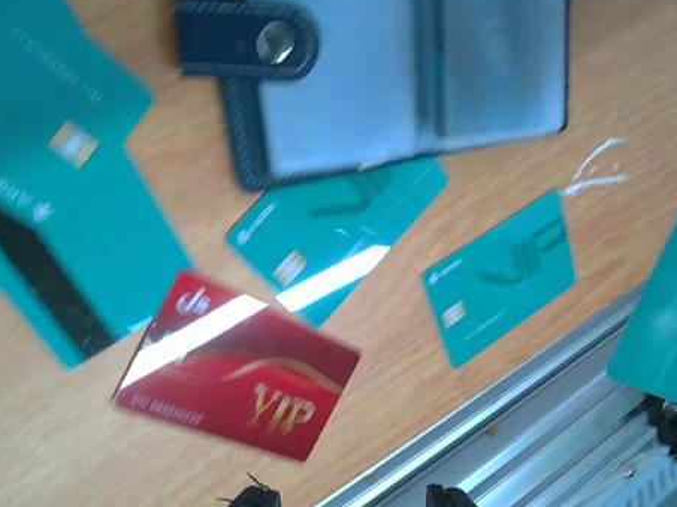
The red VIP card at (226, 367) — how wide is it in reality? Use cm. ~5.3 cm
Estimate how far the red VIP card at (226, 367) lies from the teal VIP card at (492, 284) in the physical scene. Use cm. ~12.9 cm
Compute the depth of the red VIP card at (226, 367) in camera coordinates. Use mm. ~218 mm
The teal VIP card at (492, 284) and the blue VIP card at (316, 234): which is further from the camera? the teal VIP card
